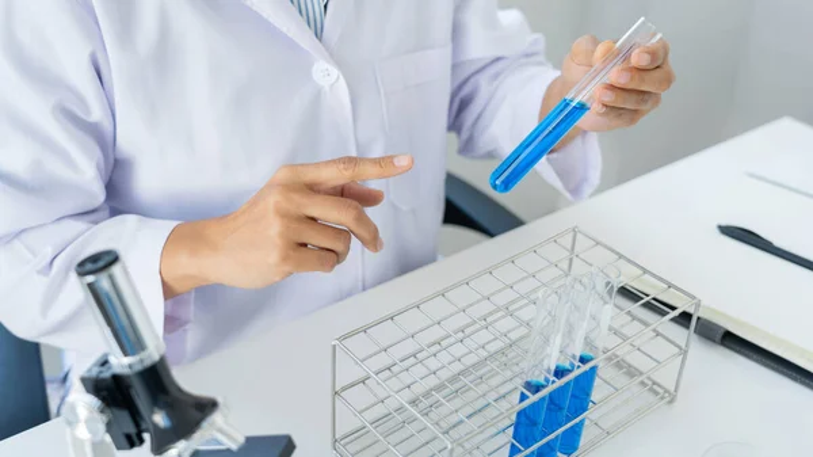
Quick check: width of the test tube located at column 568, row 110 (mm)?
16 mm
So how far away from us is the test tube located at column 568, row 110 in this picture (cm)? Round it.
73 cm
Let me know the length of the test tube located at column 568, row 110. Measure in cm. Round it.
14 cm
